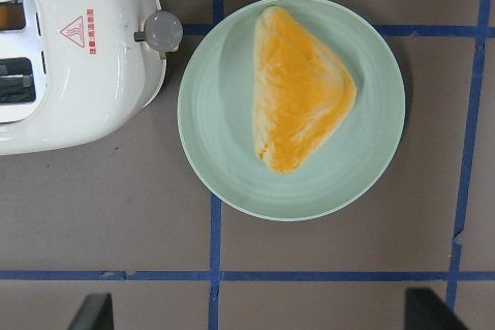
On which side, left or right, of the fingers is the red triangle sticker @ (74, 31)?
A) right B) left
B
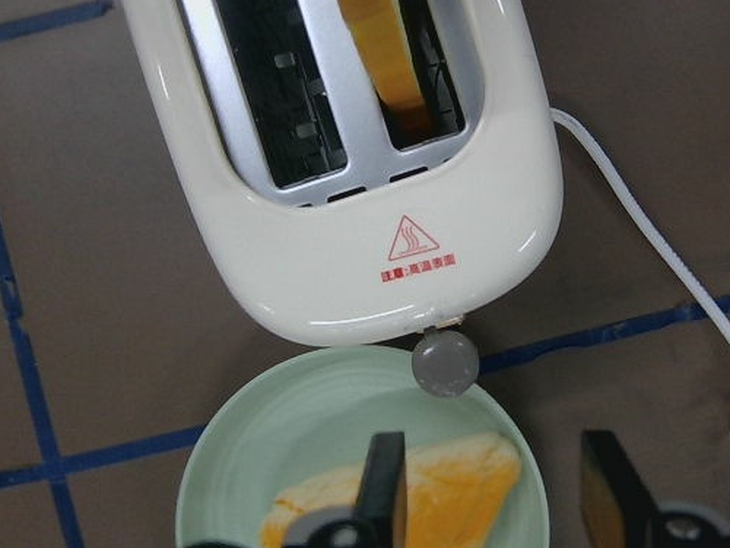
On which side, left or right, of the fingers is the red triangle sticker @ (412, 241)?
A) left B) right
A
